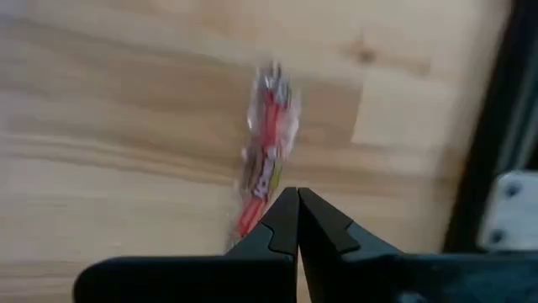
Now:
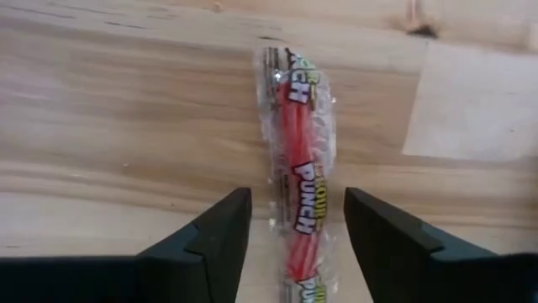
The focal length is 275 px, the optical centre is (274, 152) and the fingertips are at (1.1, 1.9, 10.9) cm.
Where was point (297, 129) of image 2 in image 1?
[272, 122]
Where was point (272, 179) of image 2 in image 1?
[246, 155]
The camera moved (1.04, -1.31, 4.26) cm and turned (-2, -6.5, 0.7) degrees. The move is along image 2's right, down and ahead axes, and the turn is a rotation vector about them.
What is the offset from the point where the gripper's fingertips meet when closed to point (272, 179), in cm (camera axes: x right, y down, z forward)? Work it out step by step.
Same point in image 1: (246, 155)
Lens distortion: small
Without the rotation = (246, 155) rotated by (2, 6.5, -0.7) degrees = (277, 146)
Disparity in y = 146 - 179 = -33 px
Pixels from centre = 146 - 152 = -6 px
Depth = (focal length × move down - pixels from centre × move ahead) / disparity = (275 × (-1.31) - (-6) × 4.26) / (-33) = (-360.25 - (-25.56)) / (-33) = -334.69 / (-33) = 10.1 cm
Right of the camera = (x - centre x) × depth / focal length = (272 - 274) × 10.1 / 275 = -0.1 cm
Down from the camera = (y - centre y) × depth / focal length = (179 - 152) × 10.1 / 275 = 1.0 cm
Offset = (right, down, depth) - fingertips = (-0.1, 1.0, 10.1) - (1.1, 1.9, 10.9) = (-1.2, -0.9, -0.8) cm
Between the fingers? maybe
